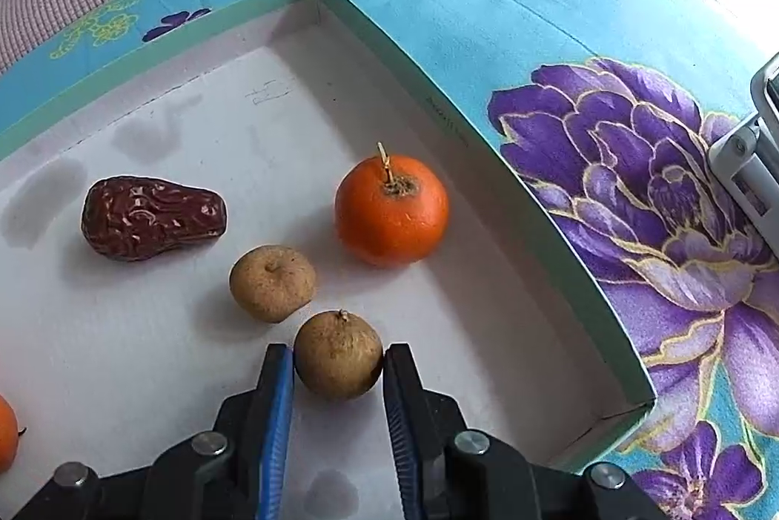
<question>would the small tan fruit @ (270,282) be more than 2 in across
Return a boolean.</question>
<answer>false</answer>
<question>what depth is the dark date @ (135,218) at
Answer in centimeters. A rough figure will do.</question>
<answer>approximately 15 cm</answer>
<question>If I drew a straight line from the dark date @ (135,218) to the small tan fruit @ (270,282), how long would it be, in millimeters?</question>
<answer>approximately 57 mm</answer>
